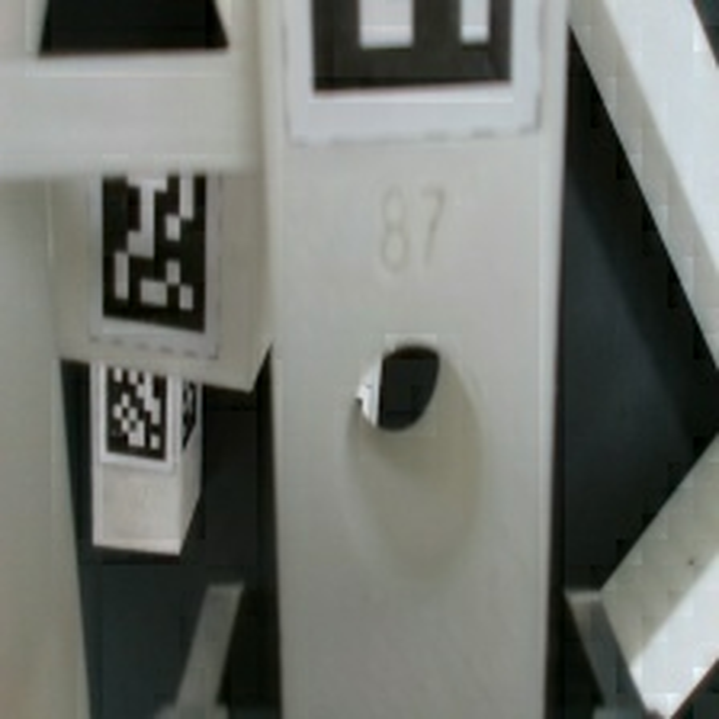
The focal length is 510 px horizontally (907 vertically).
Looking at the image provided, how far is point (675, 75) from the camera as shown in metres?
0.159

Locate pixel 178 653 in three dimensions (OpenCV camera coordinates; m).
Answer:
(-0.082, 0.074, 0.222)

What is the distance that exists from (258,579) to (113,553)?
6.1cm

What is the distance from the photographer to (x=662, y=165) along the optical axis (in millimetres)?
169

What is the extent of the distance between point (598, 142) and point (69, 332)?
17.8 centimetres

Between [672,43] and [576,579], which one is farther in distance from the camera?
[576,579]

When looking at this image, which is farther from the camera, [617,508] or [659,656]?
[617,508]

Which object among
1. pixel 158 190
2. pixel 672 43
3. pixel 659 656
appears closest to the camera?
pixel 158 190

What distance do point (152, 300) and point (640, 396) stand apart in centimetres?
18.7

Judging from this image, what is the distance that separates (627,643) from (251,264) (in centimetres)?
17.2

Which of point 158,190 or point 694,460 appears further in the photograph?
point 694,460

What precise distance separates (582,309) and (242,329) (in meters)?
0.150

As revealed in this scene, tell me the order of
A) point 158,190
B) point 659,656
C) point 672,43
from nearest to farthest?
point 158,190
point 672,43
point 659,656

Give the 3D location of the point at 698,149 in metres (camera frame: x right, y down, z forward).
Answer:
(0.106, -0.037, 0.162)

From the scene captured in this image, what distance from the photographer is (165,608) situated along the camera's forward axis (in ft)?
0.720

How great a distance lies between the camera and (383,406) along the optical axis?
206mm

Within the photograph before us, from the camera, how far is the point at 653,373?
205 millimetres

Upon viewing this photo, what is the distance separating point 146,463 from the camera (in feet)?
0.581

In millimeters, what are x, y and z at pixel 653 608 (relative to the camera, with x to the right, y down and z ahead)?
(110, 54, 193)

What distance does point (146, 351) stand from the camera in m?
0.100

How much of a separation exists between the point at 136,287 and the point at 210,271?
1.5 cm

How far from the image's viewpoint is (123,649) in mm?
222

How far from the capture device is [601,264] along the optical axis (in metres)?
0.199
